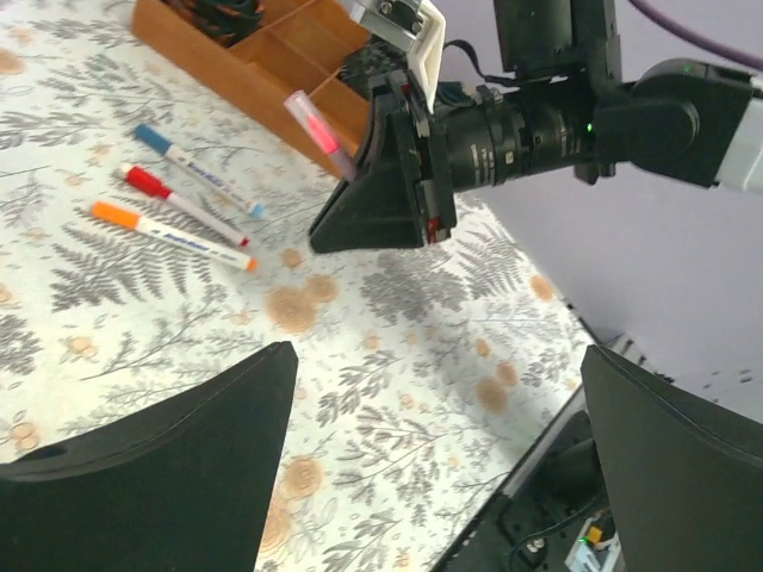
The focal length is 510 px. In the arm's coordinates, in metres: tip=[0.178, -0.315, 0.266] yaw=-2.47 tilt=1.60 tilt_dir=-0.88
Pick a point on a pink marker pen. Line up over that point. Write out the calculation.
Pink marker pen: pixel (301, 107)
Where the gripper would land: (197, 556)
Error right in the image: about -0.055 m (measured in the arm's xy plane; from this camera angle, the point appears right of the landing spot)
Error up in the image: about 0.203 m
Image right, in the arm's axes = (cos(yaw), sin(yaw)) = (cos(-2.47), sin(-2.47)) = (-0.783, -0.622)
Image up, in the arm's axes = (-sin(yaw), cos(yaw)) = (0.622, -0.783)
Move = error right * image right + error up * image up = -0.055 * (-0.783, -0.622) + 0.203 * (0.622, -0.783) = (0.169, -0.125) m
Target = tip + move = (0.178, -0.315) + (0.169, -0.125) = (0.347, -0.440) m
Distance to move = sqrt(0.169^2 + (-0.125)^2) = 0.210 m
Lined up before moving (within 0.02 m)? 0.210 >= 0.02, so no
